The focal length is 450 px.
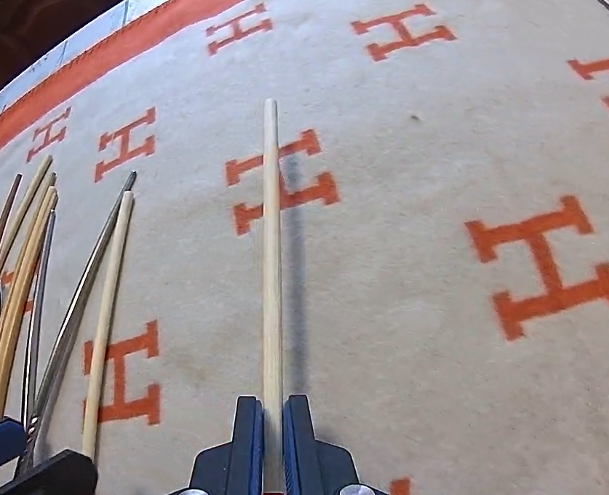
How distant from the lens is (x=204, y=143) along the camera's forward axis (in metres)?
0.228

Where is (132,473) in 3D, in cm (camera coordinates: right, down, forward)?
(-6.8, 8.9, 15.2)

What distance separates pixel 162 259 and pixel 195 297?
3.1cm

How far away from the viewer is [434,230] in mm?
159

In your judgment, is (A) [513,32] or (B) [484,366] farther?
(A) [513,32]

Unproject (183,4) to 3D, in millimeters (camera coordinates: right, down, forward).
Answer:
(-99, -215, 337)

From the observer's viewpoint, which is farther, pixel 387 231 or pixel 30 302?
pixel 30 302

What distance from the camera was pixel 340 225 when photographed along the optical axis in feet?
0.570

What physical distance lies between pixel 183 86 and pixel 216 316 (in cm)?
16.5

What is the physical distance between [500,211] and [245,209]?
0.348 ft

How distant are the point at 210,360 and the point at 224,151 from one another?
4.22 inches

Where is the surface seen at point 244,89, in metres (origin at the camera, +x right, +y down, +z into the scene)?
(-0.032, -0.089, 0.239)

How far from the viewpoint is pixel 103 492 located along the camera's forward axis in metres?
0.151

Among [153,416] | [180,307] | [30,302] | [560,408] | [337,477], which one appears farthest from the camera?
[30,302]

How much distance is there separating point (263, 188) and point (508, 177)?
10.4cm

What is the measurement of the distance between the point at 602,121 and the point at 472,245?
8.8 cm

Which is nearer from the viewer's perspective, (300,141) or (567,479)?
(567,479)

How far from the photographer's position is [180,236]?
0.662 feet

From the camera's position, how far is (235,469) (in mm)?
87

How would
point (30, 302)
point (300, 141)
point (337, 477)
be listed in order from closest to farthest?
1. point (337, 477)
2. point (300, 141)
3. point (30, 302)

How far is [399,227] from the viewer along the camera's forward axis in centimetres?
16.4

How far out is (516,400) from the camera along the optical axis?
121 millimetres

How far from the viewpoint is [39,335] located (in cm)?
20.9
